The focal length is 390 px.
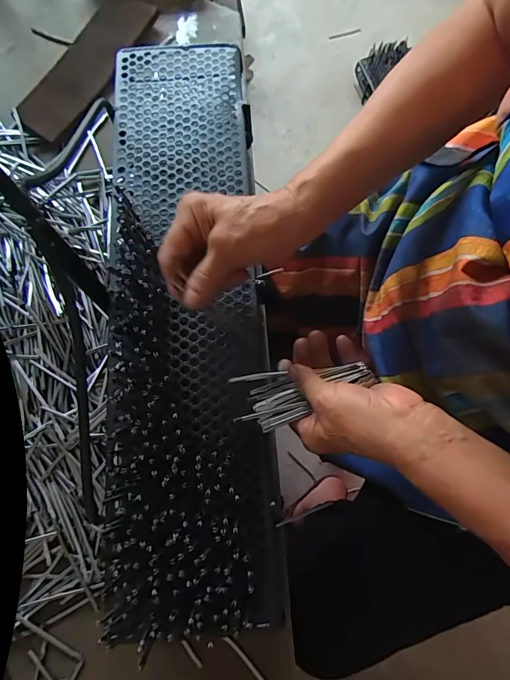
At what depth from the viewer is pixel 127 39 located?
0.549 meters

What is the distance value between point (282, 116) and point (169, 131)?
0.862 metres

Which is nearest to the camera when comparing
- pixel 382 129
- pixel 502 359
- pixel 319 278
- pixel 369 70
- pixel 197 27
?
pixel 502 359

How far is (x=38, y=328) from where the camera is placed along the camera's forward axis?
1.434 ft

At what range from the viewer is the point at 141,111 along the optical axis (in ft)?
1.420

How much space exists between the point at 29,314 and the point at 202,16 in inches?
19.66

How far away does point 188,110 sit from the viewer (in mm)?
430

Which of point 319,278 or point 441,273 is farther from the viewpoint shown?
point 319,278

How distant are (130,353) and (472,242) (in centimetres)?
29.6

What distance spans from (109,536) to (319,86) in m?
1.295

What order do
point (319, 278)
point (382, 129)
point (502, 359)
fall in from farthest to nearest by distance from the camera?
1. point (319, 278)
2. point (382, 129)
3. point (502, 359)

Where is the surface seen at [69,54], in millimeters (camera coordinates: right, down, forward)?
(-265, -408, 551)

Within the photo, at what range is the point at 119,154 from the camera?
417 mm

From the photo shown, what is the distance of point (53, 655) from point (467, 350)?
1.611 feet

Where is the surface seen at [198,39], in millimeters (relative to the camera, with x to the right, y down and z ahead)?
(-82, -440, 563)

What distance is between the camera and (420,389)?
13.67 inches

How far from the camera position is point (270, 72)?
1175 mm

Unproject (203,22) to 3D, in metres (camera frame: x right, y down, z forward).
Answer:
(-0.076, -0.466, 0.566)

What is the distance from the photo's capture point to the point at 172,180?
409 mm

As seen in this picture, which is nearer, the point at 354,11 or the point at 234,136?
the point at 234,136

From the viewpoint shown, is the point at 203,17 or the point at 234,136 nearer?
the point at 234,136

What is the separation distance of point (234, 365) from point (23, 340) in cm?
26.6

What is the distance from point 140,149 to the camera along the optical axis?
0.419 m
